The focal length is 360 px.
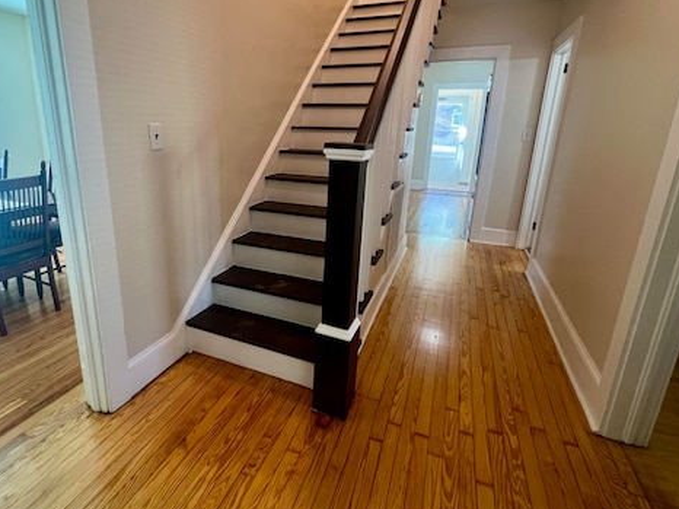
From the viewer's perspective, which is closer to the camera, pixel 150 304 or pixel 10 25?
pixel 150 304

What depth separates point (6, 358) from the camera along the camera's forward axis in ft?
5.98

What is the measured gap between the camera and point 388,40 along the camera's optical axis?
3260 mm

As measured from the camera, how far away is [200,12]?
1645 mm

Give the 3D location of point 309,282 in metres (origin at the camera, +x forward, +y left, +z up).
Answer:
(2.13, 0.19, -0.15)

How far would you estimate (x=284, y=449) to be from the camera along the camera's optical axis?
4.86 feet

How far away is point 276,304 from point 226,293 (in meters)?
0.34

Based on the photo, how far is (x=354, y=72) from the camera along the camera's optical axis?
311cm

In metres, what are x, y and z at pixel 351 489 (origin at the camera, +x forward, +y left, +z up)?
(1.36, -0.03, -0.83)

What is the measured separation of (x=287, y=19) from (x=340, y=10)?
124 centimetres

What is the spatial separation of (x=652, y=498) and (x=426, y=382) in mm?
836

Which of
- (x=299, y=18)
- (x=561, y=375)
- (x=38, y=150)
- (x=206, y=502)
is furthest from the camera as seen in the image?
(x=38, y=150)

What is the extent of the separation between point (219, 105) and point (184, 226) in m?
0.73

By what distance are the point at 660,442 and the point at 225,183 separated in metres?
2.41

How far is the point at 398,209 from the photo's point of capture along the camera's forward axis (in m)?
2.94

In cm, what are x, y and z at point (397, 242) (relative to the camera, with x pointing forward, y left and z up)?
(320, -47, 12)

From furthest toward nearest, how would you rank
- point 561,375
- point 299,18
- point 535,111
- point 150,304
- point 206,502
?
point 535,111 → point 299,18 → point 561,375 → point 150,304 → point 206,502

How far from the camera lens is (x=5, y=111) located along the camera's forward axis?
13.0ft

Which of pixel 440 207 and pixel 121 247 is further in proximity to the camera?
pixel 440 207

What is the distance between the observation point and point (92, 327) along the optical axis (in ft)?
4.57

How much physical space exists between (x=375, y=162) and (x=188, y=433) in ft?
4.65

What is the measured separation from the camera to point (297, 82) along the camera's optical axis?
283cm

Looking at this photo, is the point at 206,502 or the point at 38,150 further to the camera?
the point at 38,150
